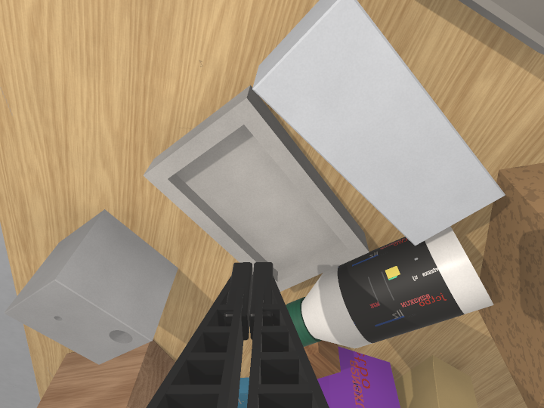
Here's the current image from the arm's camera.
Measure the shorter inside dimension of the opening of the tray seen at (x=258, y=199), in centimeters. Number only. 5
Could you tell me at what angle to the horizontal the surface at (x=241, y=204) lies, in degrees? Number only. 0
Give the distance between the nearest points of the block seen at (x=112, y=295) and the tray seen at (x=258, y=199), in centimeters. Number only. 5
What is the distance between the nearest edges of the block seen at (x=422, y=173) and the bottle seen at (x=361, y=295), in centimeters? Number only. 1
